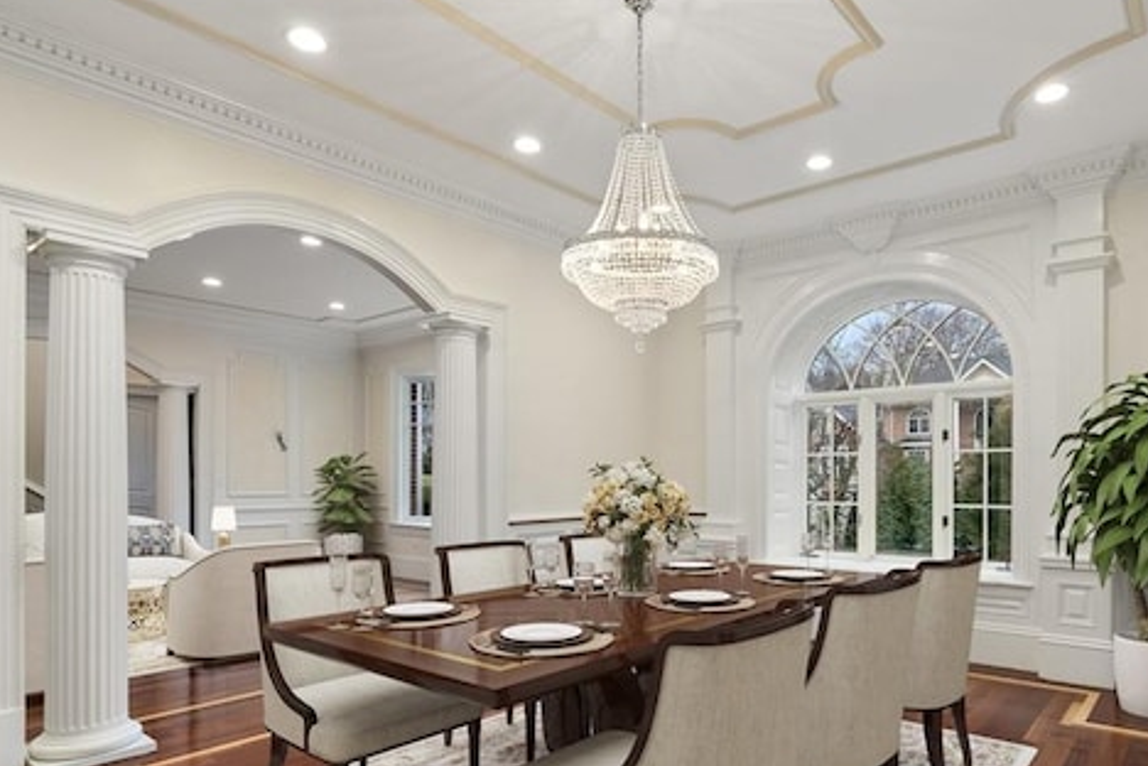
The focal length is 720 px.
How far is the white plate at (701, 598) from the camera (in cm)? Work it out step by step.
Opposite edges: (666, 598), (734, 598)
Real size ≈ 25.2 cm
Apparent size = 734 - 666 = 68 px
Distance = focal length · real size / apparent size = 720 · 25.2 / 68 = 266.8 cm
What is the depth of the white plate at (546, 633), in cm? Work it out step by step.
Opposite edges: (498, 638), (584, 632)
Real size ≈ 24.8 cm
Apparent size = √((584 - 498)² + (638 - 632)²) = 86 px
Distance = focal length · real size / apparent size = 720 · 24.8 / 86 = 207.6 cm
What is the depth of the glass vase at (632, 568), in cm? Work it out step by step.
Opposite edges: (634, 535), (634, 595)
Real size ≈ 23.3 cm
Apparent size = 595 - 535 = 60 px
Distance = focal length · real size / apparent size = 720 · 23.3 / 60 = 279.6 cm
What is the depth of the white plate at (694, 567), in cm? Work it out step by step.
Opposite edges: (665, 567), (717, 567)
Real size ≈ 25.9 cm
Apparent size = 717 - 665 = 52 px
Distance = focal length · real size / apparent size = 720 · 25.9 / 52 = 358.6 cm
